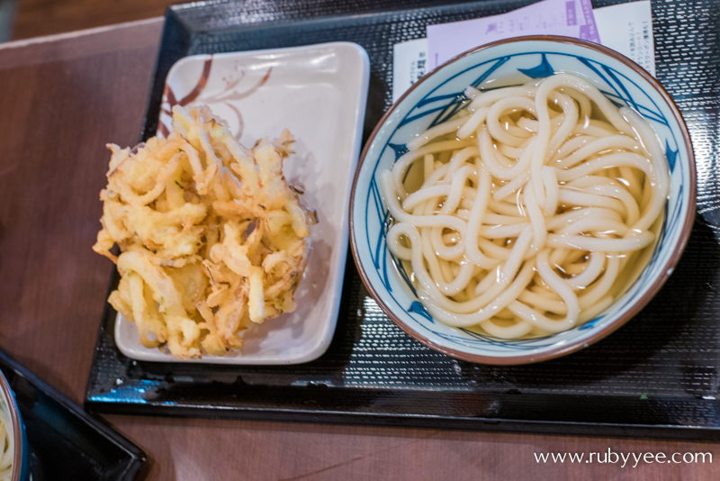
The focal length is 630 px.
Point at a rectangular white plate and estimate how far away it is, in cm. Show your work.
Location: (315, 164)
Opposite edges: (277, 361), (291, 48)
Apparent size = √((291 − 277)² + (361 − 48)²) = 313 px
Actual size ≈ 19.9 cm
Depth = focal length × actual size ÷ apparent size = 630 × 19.9 ÷ 313 = 40.1 cm
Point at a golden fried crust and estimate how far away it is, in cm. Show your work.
Location: (202, 234)
Opposite edges: (201, 355), (202, 108)
Apparent size = √((202 − 201)² + (355 − 108)²) = 247 px
Actual size ≈ 13.5 cm
Depth = focal length × actual size ÷ apparent size = 630 × 13.5 ÷ 247 = 34.4 cm
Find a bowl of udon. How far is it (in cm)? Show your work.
Location: (523, 201)
Opposite edges: (369, 290), (677, 109)
Apparent size = √((677 − 369)² + (290 − 109)²) = 357 px
Actual size ≈ 17.2 cm
Depth = focal length × actual size ÷ apparent size = 630 × 17.2 ÷ 357 = 30.4 cm
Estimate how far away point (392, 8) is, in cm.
41.4
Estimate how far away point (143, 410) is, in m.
0.36
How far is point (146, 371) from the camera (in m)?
0.38
